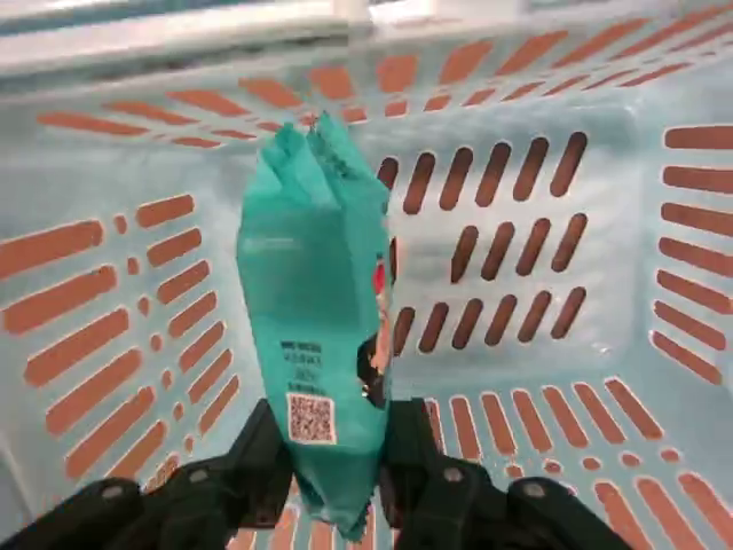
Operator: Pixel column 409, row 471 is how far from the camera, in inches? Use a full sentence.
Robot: Relative to the camera, pixel column 409, row 471 sits at a depth of 4.2 inches.
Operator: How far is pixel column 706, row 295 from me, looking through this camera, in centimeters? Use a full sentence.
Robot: The distance between the lens and pixel column 706, row 295 is 21.6 centimeters.
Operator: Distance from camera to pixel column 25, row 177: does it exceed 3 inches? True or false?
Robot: True.
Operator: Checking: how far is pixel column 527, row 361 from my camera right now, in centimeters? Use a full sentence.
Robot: In camera coordinates, pixel column 527, row 361 has a depth of 29.2 centimeters.
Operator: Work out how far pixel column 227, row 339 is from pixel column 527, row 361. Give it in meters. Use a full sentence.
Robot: The estimated distance from pixel column 527, row 361 to pixel column 227, row 339 is 0.195 meters.
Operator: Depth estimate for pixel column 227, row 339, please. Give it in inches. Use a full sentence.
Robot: From where the picture was taken, pixel column 227, row 339 is about 11.0 inches away.
